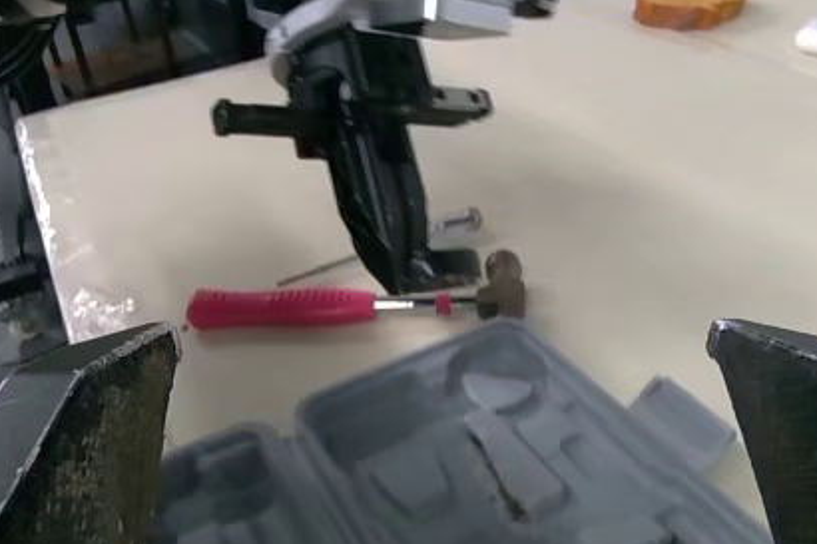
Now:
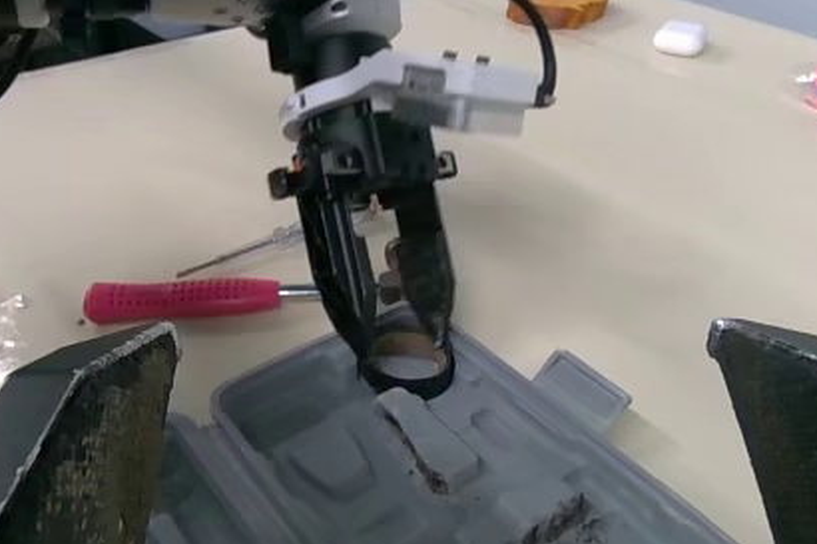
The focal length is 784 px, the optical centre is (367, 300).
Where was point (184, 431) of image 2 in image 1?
[266, 441]
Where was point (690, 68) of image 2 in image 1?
out of view
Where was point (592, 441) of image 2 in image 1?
[691, 477]
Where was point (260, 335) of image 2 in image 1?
[352, 348]
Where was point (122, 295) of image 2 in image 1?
[223, 303]
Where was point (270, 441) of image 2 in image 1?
[353, 456]
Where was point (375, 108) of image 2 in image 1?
moved
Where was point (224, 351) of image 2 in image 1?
[316, 363]
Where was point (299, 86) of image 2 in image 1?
moved
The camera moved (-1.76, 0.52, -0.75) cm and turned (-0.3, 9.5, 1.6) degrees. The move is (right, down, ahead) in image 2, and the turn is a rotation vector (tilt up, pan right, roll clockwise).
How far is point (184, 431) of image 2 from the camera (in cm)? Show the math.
In image 1: (266, 441)
Lens distortion: small
Without the rotation = (266, 441) rotated by (0.3, -9.5, -1.6) degrees = (134, 446)
Parallax in x = 134 − 184 = -50 px
Pixels from centre = 134 − 367 = -233 px
Depth = (focal length × move right − pixels from centre × move ahead) / parallax = (784 × (-1.76) − (-233) × (-0.75)) / (-50) = (-1379.84 − 174.75) / (-50) = -1554.59 / (-50) = 31.1 cm
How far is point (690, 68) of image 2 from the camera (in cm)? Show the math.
In image 1: out of view, so can't triangulate
Estimated depth ≈ 70.2 cm
